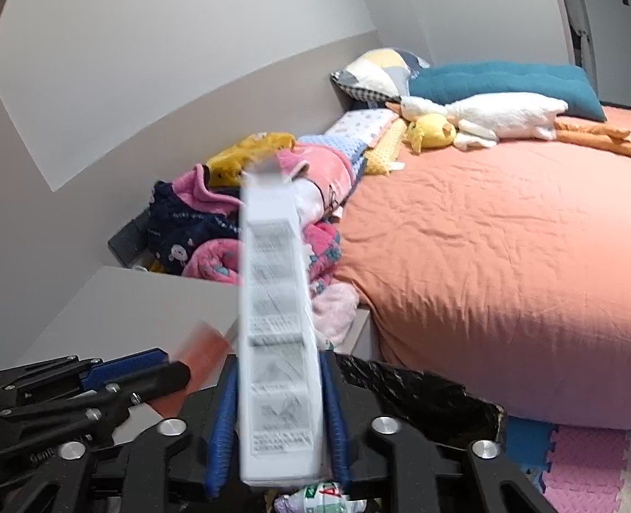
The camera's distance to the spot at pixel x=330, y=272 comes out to 82.6 cm.
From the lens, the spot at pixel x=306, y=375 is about 9.9 cm away.
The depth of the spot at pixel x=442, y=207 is 93.3 cm.
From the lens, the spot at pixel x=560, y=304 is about 57.1 cm away.
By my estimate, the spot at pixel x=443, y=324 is 69.9 cm from the camera.
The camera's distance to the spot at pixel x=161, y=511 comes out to 4.5 cm.
